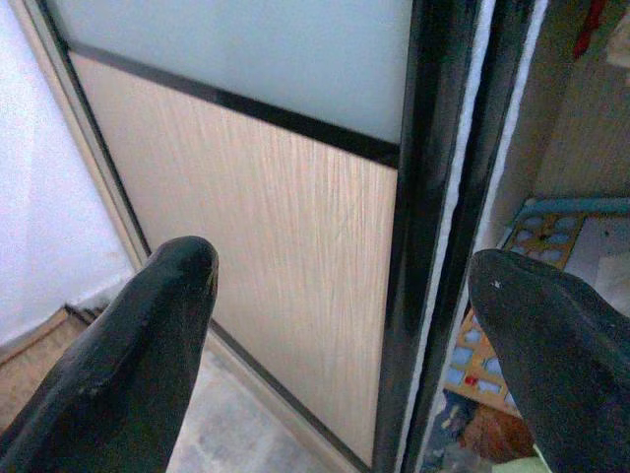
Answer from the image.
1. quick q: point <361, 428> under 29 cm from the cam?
No.
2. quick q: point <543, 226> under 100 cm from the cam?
Yes.
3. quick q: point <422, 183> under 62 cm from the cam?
Yes.
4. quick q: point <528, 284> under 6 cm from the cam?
No.
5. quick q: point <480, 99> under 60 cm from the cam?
Yes.
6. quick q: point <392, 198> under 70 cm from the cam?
Yes.
